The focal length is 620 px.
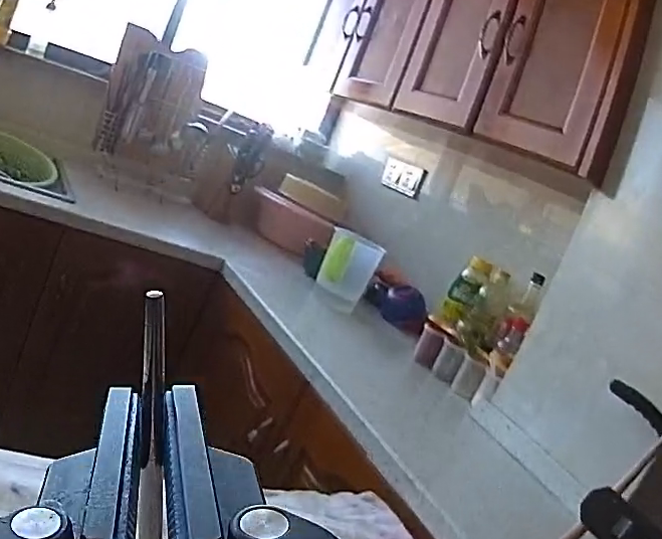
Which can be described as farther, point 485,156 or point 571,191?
point 485,156

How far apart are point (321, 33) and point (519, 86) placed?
85.7cm

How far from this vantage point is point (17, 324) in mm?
1184

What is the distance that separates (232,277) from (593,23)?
35.09 inches

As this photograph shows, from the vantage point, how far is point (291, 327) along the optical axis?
1.11 m

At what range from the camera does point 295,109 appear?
2.07 metres

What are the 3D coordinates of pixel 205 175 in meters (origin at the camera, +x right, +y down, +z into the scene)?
(-0.345, -0.261, 1.684)

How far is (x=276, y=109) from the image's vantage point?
2.04m

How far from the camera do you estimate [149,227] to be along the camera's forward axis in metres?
1.32

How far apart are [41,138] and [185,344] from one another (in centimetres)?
71.6

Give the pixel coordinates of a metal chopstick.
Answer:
(152, 352)

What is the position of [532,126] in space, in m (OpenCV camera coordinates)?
(0.388, -0.253, 1.096)

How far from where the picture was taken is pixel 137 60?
1.48 meters

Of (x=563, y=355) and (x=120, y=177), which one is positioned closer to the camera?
(x=563, y=355)

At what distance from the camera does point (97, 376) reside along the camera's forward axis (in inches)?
51.89

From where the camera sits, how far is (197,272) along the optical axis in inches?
52.71

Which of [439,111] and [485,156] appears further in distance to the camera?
[485,156]

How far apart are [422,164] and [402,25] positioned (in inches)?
16.29
